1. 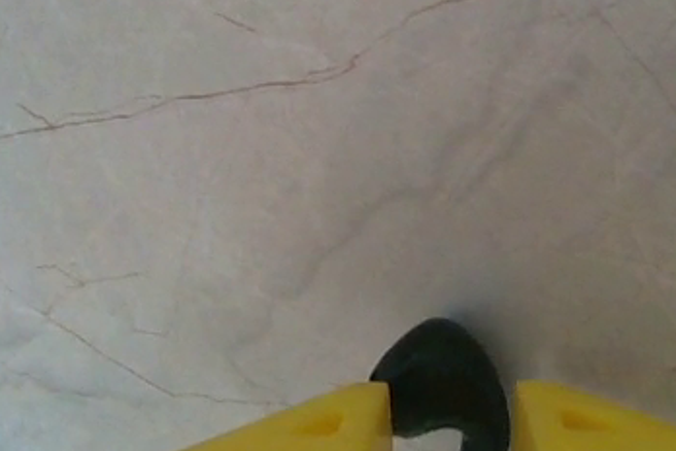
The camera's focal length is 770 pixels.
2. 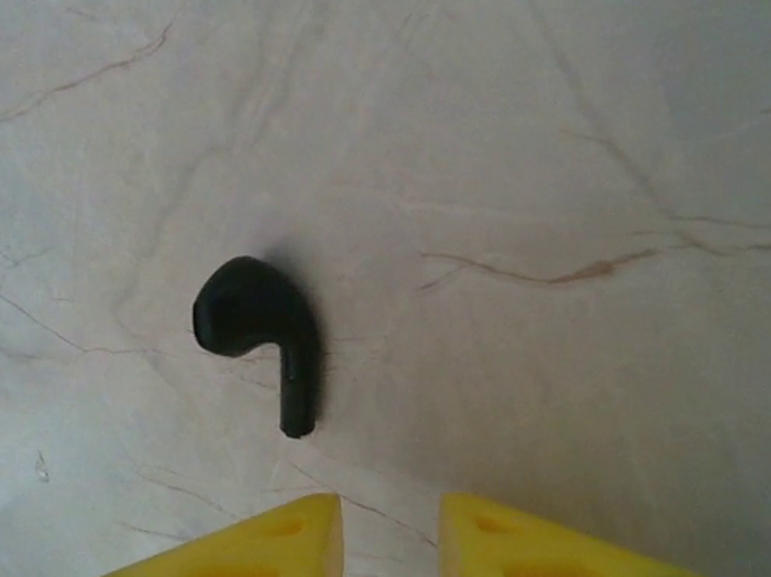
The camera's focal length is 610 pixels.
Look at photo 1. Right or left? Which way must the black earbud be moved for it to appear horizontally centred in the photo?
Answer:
left
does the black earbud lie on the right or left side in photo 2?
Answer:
left
